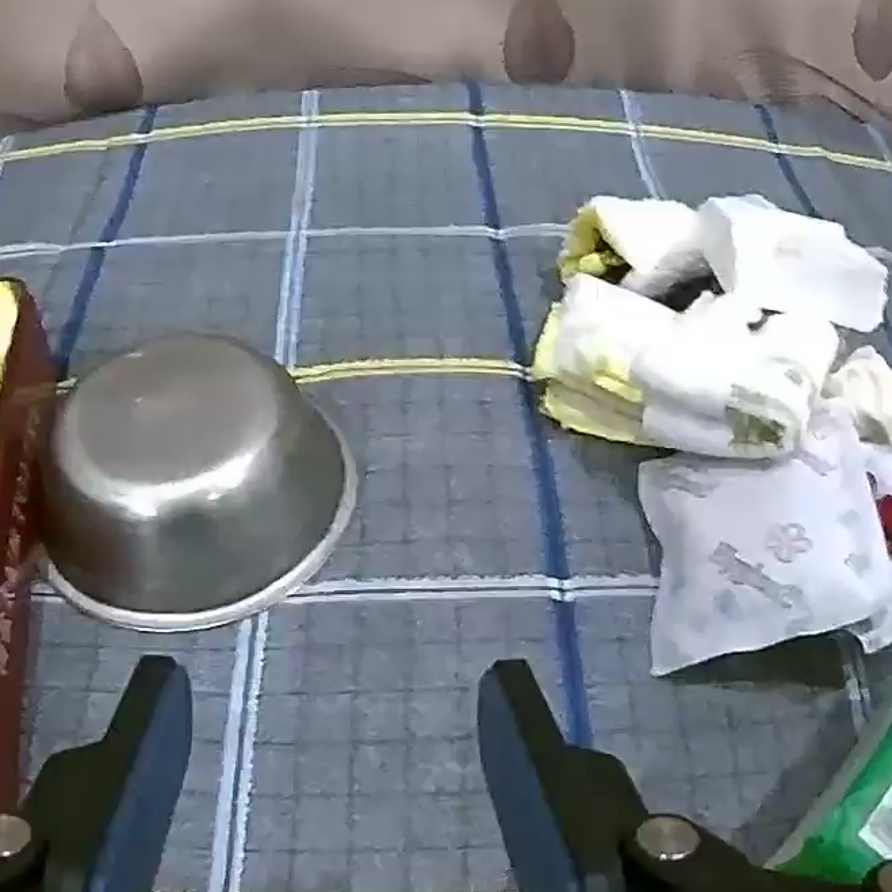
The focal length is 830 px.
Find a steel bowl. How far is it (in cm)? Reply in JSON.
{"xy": [198, 481], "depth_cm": 26.3}
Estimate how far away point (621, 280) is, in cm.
35.2
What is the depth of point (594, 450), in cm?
31.3
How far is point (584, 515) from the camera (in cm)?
29.2
